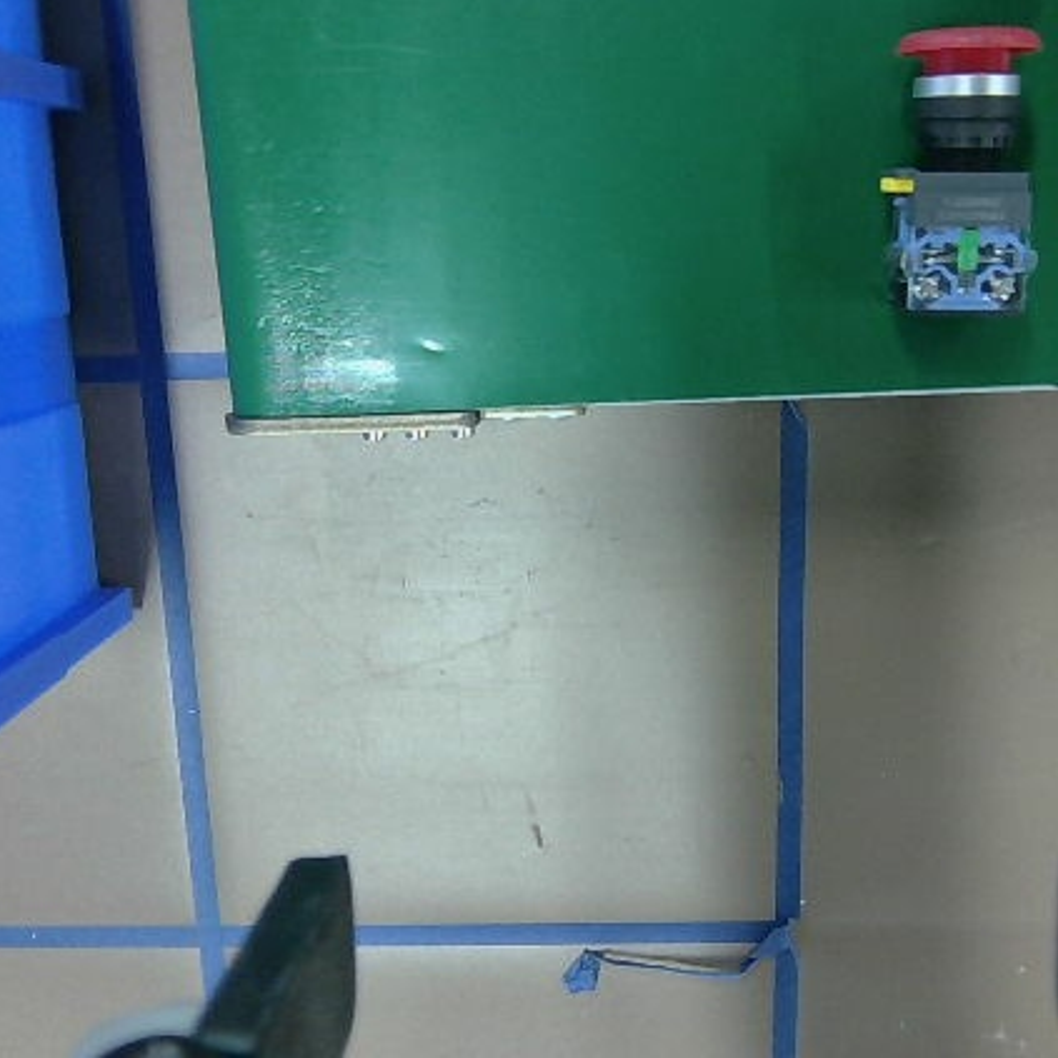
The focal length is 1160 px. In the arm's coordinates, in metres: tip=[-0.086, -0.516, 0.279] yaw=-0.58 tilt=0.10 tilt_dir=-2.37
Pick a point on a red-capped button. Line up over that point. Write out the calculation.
Red-capped button: at (984, 46)
Spot straight below the gripper: (675, 465)
Offset right in the picture ≈ 0.088 m
Offset up in the picture ≈ 0.138 m
Picture right, in the arm's axes = (cos(yaw), sin(yaw)) = (cos(-0.58), sin(-0.58)) = (0.836, -0.548)
Picture up, in the arm's axes = (-sin(yaw), cos(yaw)) = (0.548, 0.836)
Move = offset right × picture right + offset up × picture up = 0.088 × (0.836, -0.548) + 0.138 × (0.548, 0.836) = (0.149, 0.067) m
New position = tip + move = (-0.086, -0.516) + (0.149, 0.067) = (0.063, -0.449) m
Distance to move = √(0.149² + 0.067²) = 0.163 m
Lined up before moving (within 0.02 m)? 0.163 ≥ 0.02, so no
